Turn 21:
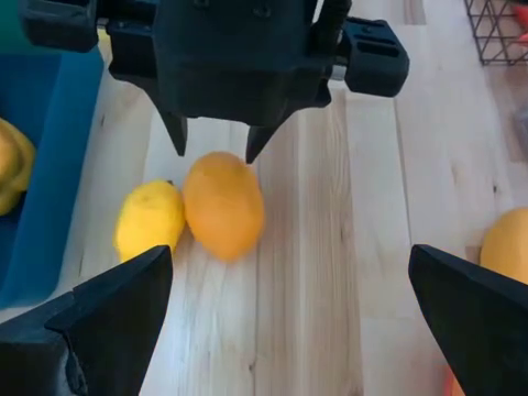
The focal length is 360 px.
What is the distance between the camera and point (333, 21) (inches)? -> 4.8 inches
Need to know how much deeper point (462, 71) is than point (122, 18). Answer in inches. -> 6.9 inches
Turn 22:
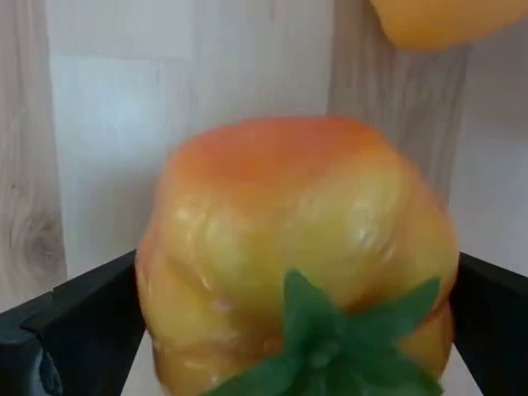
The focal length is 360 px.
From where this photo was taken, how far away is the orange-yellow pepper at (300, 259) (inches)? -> 2.6 inches
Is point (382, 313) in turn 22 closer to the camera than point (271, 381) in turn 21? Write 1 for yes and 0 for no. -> 1
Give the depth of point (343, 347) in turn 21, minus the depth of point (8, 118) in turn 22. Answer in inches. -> 5.7 inches
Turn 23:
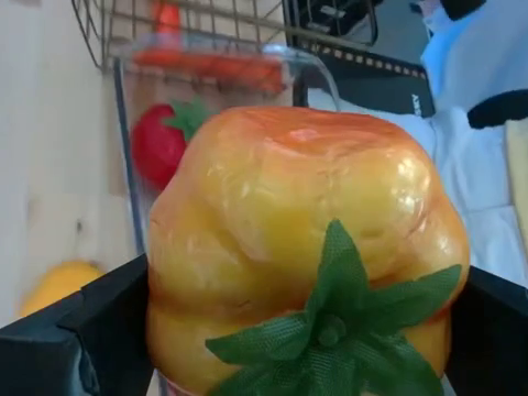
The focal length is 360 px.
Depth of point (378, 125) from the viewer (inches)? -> 3.0 inches
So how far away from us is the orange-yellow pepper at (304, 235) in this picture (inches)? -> 2.5 inches
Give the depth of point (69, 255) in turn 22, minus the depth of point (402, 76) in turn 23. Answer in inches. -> -23.5 inches
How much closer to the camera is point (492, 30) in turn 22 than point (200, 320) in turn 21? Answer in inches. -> 6.8 inches
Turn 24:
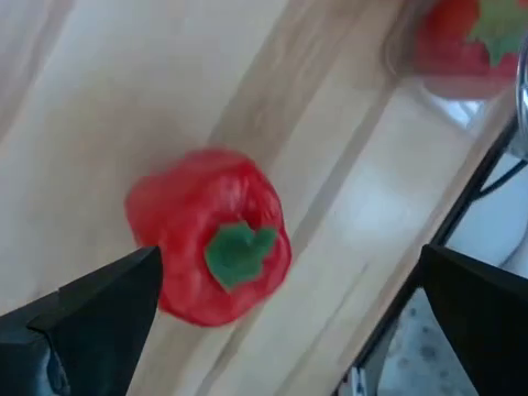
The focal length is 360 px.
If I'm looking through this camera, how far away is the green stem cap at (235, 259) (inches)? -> 5.9 inches
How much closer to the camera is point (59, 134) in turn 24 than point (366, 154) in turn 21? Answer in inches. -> 5.3 inches
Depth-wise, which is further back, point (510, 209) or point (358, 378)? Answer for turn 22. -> Point (510, 209)
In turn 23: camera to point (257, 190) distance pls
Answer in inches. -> 2.6 inches
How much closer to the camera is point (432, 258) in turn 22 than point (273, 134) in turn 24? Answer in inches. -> 6.0 inches
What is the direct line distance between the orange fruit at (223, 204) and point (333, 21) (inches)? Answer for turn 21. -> 5.5 inches
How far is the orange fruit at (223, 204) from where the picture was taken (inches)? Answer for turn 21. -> 9.3 inches
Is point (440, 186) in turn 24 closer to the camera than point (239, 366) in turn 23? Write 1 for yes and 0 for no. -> 0
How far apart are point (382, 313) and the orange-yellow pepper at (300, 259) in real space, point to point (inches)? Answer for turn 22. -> 0.7 inches
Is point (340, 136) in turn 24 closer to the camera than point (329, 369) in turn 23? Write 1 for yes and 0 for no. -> 0
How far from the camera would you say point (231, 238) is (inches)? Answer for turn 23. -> 2.6 inches
